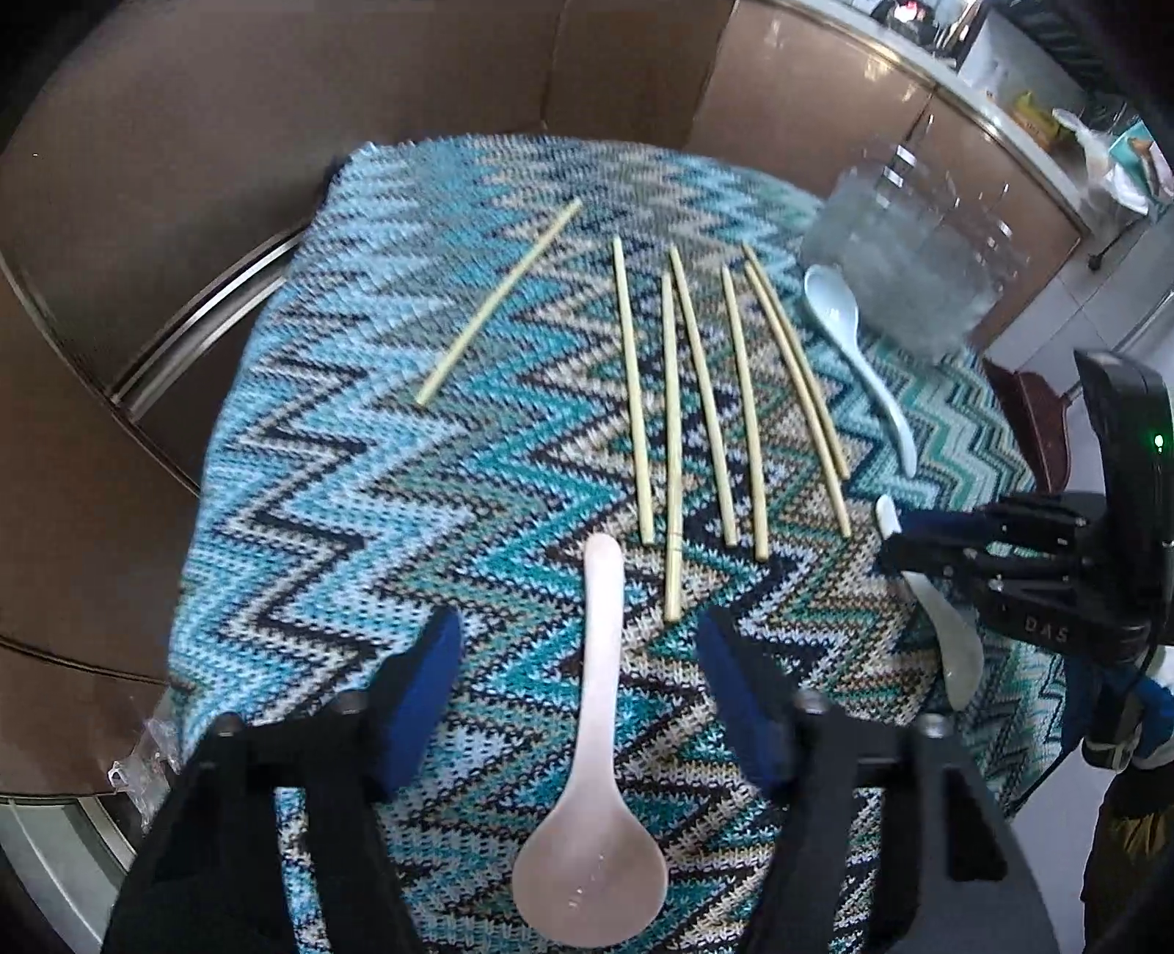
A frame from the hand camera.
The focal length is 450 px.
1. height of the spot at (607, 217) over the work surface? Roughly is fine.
Its height is 0 mm.
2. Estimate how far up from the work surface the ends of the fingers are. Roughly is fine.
The drop is 26 mm.
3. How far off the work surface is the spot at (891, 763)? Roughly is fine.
It's 93 mm up.
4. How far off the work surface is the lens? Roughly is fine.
The camera is at 157 mm.
